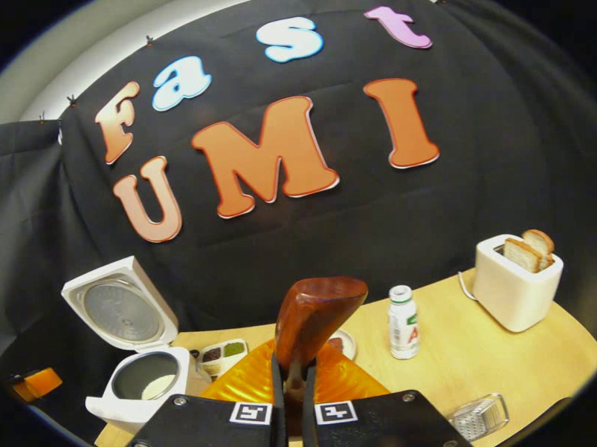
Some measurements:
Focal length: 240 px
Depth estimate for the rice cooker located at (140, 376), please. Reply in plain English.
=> That's 34.9cm.
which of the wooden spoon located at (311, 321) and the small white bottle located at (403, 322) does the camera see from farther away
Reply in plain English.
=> Farther: the small white bottle
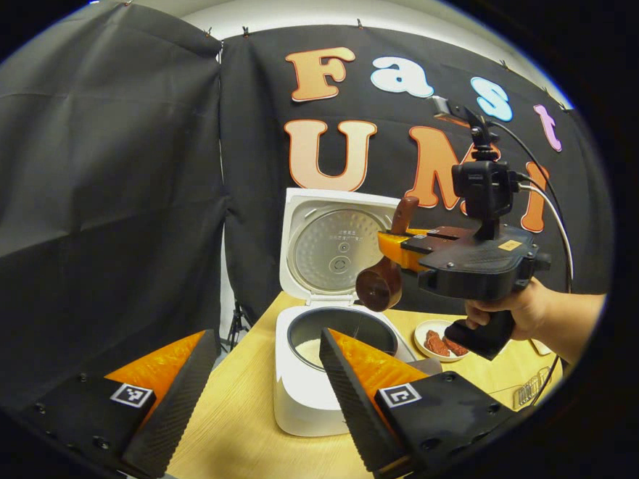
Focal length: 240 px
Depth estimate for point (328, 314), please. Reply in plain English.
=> That's 47.4cm.
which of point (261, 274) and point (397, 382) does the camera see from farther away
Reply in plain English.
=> Farther: point (261, 274)
